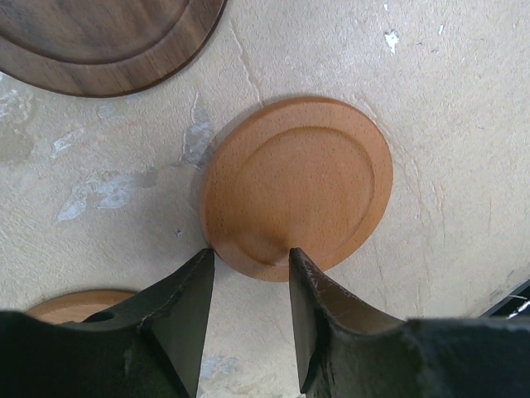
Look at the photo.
how far ahead along the gripper direction is the brown round wooden coaster at (299, 177)
Answer: 1.9 cm
teleop check: sideways distance from claw to the brown round wooden coaster at (299, 177)?
[A] left by 2.1 cm
[B] right by 2.1 cm
Answer: B
